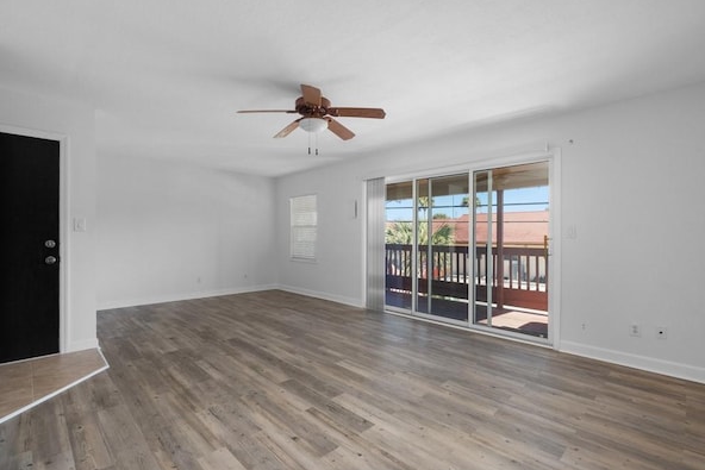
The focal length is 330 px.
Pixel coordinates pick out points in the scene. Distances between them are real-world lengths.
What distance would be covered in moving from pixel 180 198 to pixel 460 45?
5.59 metres

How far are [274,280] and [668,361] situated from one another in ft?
21.5

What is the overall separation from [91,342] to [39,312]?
525mm

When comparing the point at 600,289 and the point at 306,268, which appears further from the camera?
the point at 306,268

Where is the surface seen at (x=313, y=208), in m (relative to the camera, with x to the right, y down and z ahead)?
(-0.76, -0.52, 6.66)

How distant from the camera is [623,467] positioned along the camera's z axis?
1671 millimetres

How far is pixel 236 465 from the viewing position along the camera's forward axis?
1.73 meters

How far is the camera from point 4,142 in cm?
315

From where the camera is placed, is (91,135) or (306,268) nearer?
(91,135)

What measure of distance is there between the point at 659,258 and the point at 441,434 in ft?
8.45

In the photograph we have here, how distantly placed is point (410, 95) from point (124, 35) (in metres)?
2.21

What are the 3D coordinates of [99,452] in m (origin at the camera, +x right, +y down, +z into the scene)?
(-1.38, 1.19, 1.86)

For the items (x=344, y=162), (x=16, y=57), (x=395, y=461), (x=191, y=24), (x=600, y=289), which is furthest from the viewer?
(x=344, y=162)

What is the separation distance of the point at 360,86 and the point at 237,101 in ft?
4.05

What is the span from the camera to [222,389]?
2612mm

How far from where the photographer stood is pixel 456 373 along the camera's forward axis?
2875 mm

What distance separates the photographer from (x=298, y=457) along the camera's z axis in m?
1.79

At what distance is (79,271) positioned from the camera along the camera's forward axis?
11.3 feet

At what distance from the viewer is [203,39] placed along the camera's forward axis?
225cm

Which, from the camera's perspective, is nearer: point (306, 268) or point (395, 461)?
point (395, 461)

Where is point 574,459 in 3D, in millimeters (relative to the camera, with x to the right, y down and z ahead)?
(1191, 1204, 1736)

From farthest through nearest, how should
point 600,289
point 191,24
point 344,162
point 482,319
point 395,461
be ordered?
point 344,162
point 482,319
point 600,289
point 191,24
point 395,461

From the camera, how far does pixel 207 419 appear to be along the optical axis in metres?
2.18
